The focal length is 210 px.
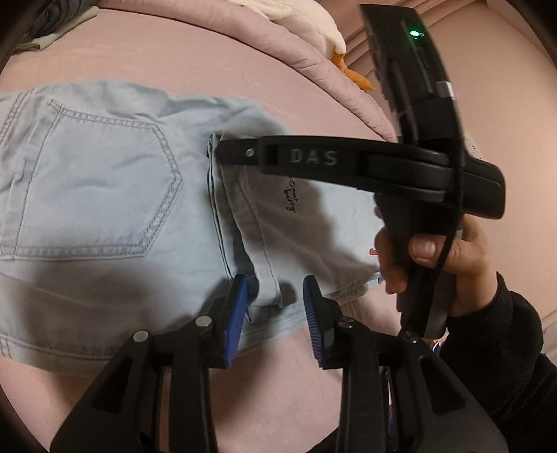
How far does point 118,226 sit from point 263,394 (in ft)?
0.424

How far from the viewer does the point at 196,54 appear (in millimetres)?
212

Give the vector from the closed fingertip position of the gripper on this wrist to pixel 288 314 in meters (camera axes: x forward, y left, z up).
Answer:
(0.006, -0.006, -0.024)

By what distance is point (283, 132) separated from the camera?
192 mm

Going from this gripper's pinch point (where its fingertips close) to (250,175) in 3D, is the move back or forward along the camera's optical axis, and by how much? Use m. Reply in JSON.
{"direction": "forward", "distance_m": 0.028}

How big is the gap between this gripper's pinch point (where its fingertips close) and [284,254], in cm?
2.4

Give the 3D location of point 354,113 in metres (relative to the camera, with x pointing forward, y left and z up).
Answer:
(0.628, -0.259, 0.392)

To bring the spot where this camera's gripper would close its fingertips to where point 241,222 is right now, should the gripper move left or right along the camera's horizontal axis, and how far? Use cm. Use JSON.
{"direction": "left", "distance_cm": 2.3}

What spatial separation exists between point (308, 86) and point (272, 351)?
0.542 m

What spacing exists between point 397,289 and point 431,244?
4.0 cm

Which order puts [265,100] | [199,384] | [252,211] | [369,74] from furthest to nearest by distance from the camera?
[369,74]
[265,100]
[252,211]
[199,384]

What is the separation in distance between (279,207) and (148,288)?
0.113 m

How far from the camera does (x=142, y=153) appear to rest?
4.30 inches

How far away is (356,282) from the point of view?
190 mm

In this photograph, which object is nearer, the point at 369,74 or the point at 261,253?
the point at 261,253

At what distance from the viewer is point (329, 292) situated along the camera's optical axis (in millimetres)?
162

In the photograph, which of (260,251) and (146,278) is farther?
(260,251)

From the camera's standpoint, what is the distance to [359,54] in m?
1.034

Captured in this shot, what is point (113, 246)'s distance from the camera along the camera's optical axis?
85mm

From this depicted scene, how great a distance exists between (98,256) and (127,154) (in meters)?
0.065

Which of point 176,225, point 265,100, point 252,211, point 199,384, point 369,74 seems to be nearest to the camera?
point 199,384

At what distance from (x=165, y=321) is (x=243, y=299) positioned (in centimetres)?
4.3

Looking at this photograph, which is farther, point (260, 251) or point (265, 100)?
point (265, 100)

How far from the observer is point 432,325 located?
0.100 metres

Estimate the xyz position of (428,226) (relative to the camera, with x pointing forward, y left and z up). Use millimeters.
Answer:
(79, -67, 1)

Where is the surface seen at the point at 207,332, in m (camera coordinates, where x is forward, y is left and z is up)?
(0.070, 0.026, -0.039)

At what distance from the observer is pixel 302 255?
0.159m
